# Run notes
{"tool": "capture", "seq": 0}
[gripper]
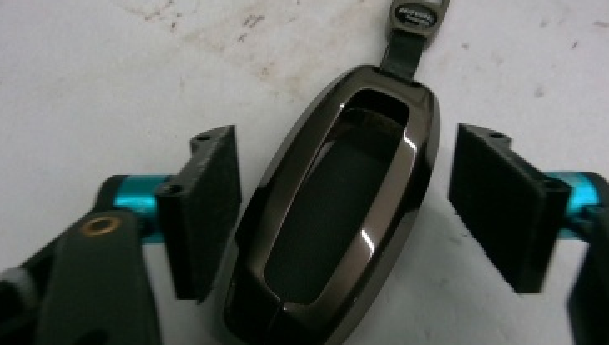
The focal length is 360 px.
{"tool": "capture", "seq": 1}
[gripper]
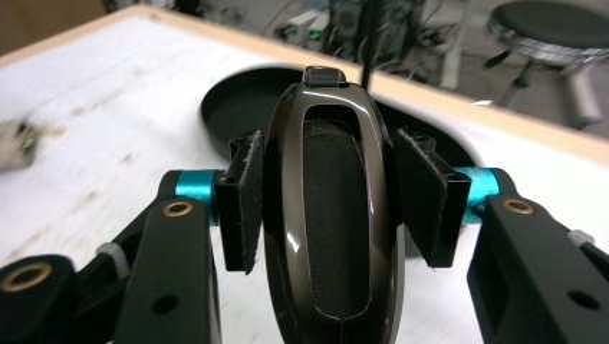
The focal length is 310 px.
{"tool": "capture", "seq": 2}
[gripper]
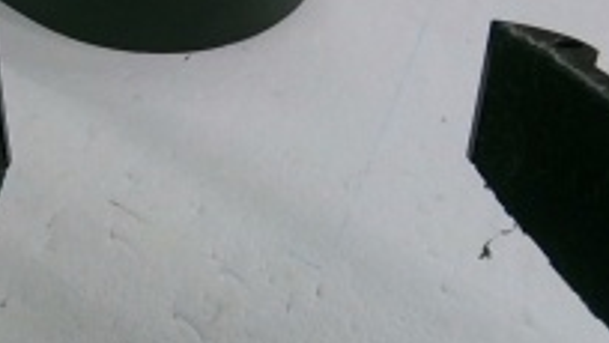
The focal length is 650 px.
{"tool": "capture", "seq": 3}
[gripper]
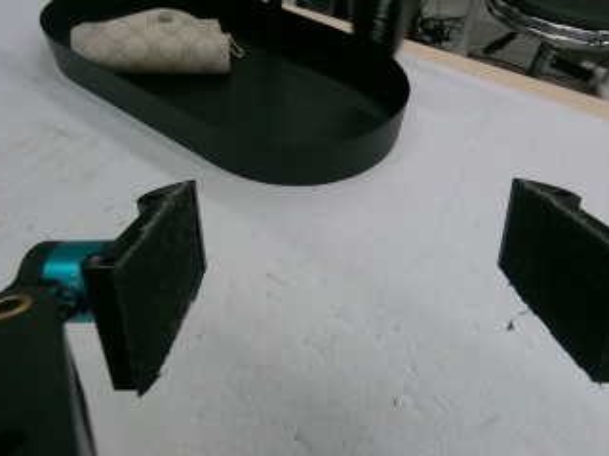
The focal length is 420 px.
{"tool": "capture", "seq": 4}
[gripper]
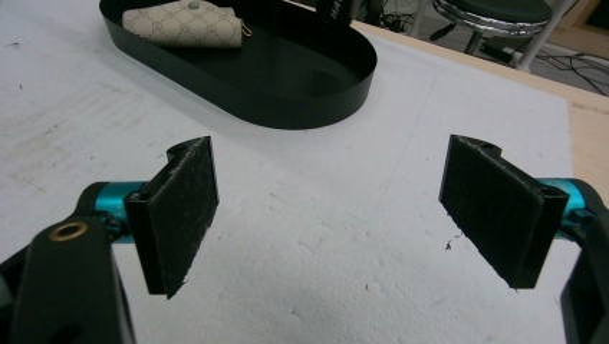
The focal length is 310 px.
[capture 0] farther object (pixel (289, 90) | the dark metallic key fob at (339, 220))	Pixel (289, 90).
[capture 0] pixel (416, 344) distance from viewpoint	9.3 cm.
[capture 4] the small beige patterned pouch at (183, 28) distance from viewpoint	29.3 cm.
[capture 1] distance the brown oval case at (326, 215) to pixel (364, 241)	1.3 cm.
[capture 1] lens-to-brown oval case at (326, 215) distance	9.5 cm.
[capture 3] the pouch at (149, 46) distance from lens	29.5 cm.
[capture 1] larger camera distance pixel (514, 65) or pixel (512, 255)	Pixel (514, 65).
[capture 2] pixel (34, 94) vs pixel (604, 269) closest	Pixel (604, 269).
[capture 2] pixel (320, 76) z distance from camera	24.3 cm.
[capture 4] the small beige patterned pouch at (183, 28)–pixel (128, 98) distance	8.9 cm.
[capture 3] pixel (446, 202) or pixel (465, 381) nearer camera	Pixel (465, 381).
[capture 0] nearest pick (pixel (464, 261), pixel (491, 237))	Pixel (491, 237).
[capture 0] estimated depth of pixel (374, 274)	8.5 cm.
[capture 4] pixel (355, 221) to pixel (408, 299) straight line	5.2 cm.
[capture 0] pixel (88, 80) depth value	12.9 cm.
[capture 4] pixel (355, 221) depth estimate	19.4 cm.
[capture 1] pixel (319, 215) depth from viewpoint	9.5 cm.
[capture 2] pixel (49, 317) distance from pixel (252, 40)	12.8 cm.
